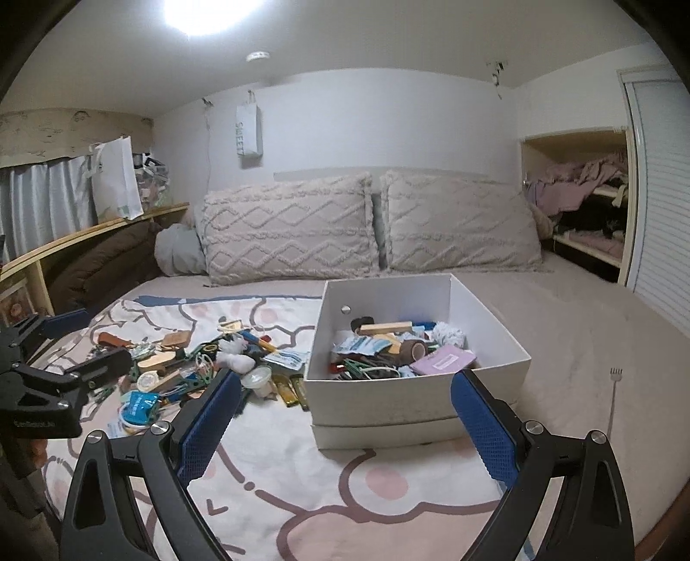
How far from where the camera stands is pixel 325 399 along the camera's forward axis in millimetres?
263

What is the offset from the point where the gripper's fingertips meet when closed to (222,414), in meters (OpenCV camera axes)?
(-0.050, 0.009, -0.042)

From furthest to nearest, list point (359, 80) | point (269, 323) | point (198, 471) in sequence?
point (359, 80) > point (269, 323) > point (198, 471)

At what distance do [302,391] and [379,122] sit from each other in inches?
51.12

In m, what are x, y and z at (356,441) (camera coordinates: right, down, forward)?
(0.011, 0.173, 0.287)

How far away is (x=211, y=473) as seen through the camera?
9.54 inches

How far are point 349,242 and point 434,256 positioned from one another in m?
0.304

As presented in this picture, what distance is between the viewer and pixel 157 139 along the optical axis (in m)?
1.130

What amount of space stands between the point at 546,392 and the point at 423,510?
0.955 ft

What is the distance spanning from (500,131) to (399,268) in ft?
3.566

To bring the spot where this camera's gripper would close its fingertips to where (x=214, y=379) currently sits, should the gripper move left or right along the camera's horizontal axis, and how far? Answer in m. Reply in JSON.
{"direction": "left", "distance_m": 0.055}

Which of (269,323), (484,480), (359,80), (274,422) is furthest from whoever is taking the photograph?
(359,80)

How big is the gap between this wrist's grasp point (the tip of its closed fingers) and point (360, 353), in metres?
0.284

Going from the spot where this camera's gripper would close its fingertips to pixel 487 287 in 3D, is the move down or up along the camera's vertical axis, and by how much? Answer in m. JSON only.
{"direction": "up", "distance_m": 0.068}

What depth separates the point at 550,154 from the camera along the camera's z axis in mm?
1085

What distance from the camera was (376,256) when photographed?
0.948 m

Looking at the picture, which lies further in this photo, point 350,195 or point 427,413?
point 350,195

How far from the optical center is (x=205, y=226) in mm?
902

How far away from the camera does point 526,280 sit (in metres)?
0.785

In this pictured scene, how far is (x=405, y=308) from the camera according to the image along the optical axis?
1.809 ft

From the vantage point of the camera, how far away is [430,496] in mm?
212

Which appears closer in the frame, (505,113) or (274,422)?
(274,422)

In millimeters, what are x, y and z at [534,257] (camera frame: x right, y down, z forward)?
(751, -159, 871)

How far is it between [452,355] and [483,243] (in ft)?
2.196

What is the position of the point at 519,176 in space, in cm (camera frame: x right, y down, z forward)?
(100.0, -70.3, 119.7)

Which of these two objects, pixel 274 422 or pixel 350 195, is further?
pixel 350 195

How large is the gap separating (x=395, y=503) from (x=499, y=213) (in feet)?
3.406
